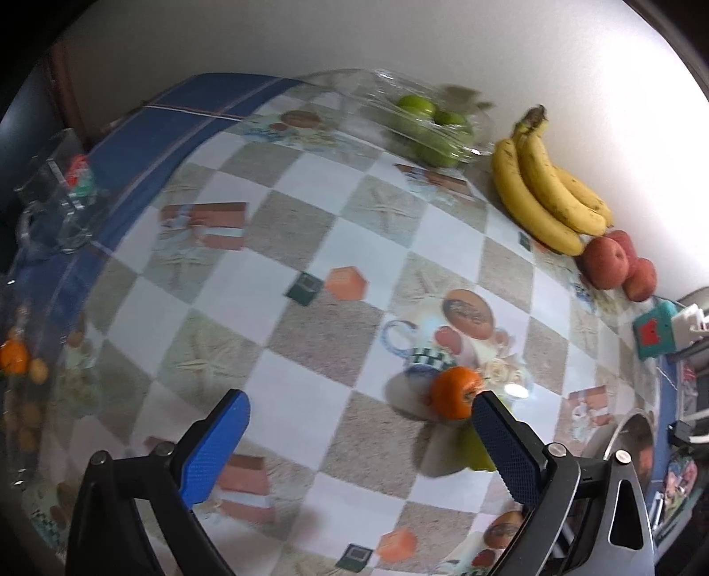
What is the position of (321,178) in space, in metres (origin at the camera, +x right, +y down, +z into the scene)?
(-0.036, -0.127, 0.235)

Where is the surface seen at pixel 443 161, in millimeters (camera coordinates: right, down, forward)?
(94, -169, 260)

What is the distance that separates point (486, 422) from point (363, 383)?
0.332ft

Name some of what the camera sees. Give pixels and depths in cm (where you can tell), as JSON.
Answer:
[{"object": "pear", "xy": [472, 452], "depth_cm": 15.6}, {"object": "orange", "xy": [454, 392], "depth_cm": 16.3}, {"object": "glass container", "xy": [58, 200]}]

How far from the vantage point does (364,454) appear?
0.547 feet

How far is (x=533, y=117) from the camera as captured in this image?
0.693 feet

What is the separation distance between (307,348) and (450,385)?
0.099 m

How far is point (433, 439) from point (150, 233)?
29.6 centimetres

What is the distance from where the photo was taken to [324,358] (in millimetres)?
185

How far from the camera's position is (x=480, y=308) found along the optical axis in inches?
8.72

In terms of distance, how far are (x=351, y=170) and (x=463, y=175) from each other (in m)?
0.145

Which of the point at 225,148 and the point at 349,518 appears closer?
the point at 349,518

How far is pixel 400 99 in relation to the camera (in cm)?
28.5

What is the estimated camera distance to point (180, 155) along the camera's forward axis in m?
0.226

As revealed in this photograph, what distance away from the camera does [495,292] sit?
0.754 ft

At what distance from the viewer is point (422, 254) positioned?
22.8cm

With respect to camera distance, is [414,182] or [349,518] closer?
[349,518]

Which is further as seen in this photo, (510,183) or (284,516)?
(510,183)
